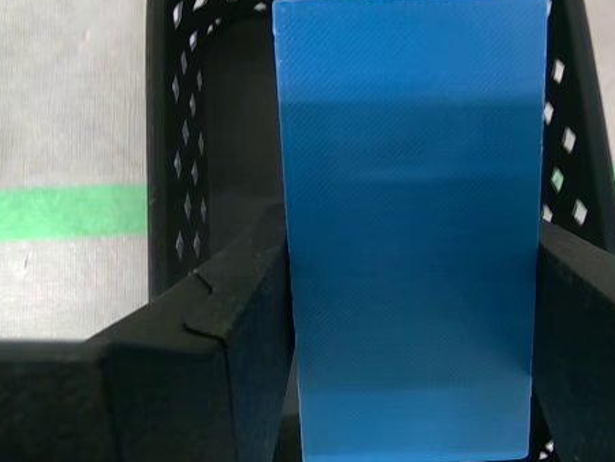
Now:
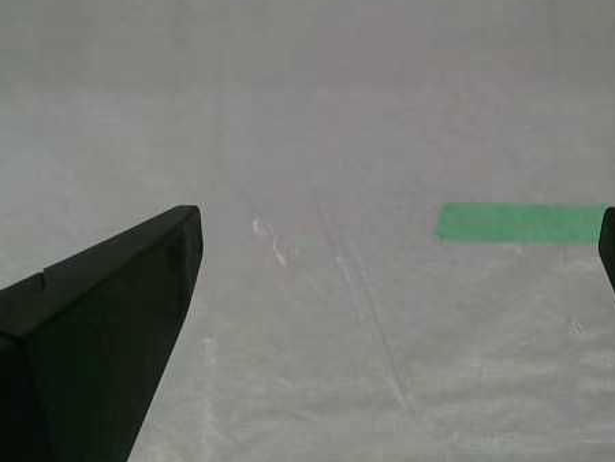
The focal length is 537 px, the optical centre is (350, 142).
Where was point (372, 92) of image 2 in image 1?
out of view
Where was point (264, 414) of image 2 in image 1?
out of view
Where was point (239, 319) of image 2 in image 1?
out of view
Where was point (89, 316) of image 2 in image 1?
on the gripper
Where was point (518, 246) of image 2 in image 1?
out of view
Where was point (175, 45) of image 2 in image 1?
out of view
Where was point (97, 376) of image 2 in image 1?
on the gripper
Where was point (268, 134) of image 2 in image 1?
out of view
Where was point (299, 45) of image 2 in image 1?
out of view
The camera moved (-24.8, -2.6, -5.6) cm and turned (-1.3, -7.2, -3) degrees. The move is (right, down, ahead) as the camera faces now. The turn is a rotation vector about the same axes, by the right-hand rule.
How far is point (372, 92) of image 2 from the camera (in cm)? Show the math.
Same point in image 1: out of view, so can't triangulate
Depth ≈ 27.7 cm
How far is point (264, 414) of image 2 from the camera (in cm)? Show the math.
Same point in image 1: out of view, so can't triangulate
Depth ≈ 25.1 cm
